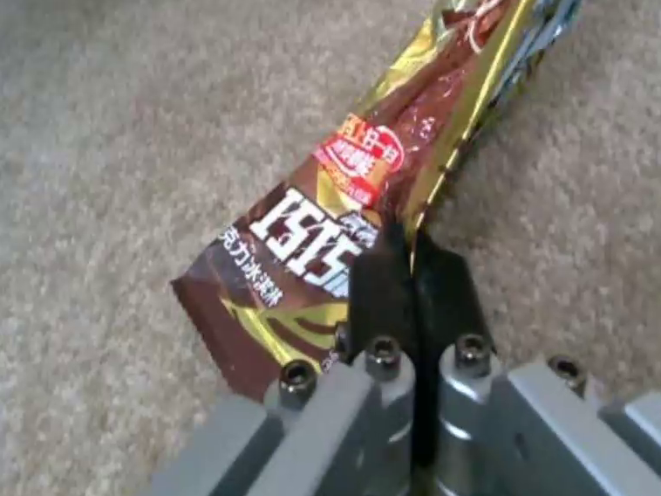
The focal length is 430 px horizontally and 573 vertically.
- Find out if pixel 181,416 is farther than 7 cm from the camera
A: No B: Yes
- B
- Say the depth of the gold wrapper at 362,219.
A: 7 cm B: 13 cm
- B
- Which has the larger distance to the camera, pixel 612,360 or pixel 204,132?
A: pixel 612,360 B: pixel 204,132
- B
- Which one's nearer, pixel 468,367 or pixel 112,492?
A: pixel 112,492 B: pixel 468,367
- B
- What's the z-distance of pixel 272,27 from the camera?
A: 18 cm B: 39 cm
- A
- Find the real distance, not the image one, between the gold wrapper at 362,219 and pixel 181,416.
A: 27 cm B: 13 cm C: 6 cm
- C
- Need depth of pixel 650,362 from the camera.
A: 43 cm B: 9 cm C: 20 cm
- B
